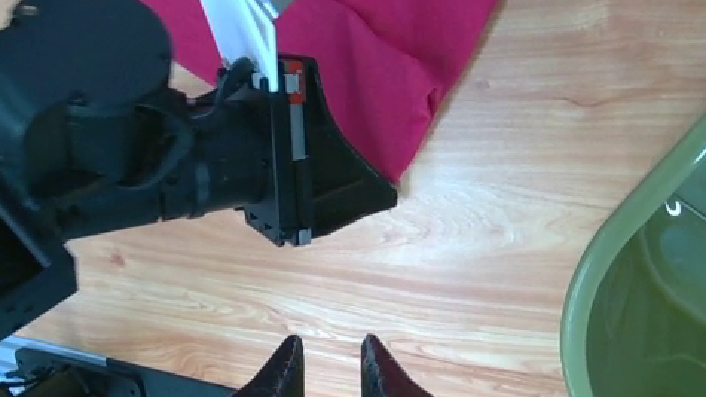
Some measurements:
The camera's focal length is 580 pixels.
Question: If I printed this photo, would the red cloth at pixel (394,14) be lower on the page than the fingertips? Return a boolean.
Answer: false

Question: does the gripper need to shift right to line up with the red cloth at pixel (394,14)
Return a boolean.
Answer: true

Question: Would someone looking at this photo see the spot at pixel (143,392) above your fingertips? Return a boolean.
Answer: false

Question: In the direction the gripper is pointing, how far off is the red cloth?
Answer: ~26 centimeters

